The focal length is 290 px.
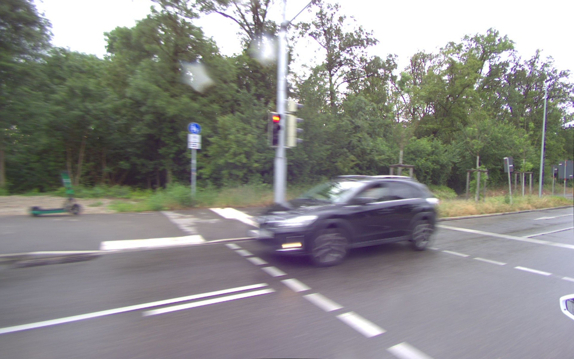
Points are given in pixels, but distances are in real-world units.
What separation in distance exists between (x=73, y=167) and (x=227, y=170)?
8.80 m

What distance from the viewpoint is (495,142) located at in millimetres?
26745

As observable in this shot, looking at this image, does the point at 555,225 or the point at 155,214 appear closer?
the point at 155,214

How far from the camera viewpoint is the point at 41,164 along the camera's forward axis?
1504 cm

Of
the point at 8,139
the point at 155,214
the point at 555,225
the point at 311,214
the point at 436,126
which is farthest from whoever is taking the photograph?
the point at 436,126

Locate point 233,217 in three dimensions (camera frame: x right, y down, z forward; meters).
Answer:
(-1.83, 1.13, 9.67)

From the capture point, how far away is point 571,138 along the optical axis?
5300 centimetres

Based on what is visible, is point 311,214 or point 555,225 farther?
point 555,225

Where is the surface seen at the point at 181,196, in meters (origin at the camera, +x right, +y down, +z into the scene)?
(-4.10, 0.53, 11.16)

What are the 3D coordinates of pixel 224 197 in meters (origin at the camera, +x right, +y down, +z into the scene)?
(-2.70, 0.63, 12.22)

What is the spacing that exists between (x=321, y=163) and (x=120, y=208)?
11408 mm

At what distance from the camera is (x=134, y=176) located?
20.2 m

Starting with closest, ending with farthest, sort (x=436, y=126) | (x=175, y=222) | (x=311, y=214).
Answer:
1. (x=311, y=214)
2. (x=175, y=222)
3. (x=436, y=126)

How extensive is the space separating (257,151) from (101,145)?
28.6 feet

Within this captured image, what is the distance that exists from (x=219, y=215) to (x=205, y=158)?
6.74m

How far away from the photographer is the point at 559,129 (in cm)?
5399

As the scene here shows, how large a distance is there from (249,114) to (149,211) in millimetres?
7670

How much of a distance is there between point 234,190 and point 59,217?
6198mm

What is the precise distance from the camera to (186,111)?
14.7 metres

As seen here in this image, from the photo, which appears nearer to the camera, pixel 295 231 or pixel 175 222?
pixel 295 231

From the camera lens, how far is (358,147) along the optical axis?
783 inches

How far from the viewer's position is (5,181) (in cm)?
1561

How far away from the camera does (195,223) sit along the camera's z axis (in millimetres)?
8499
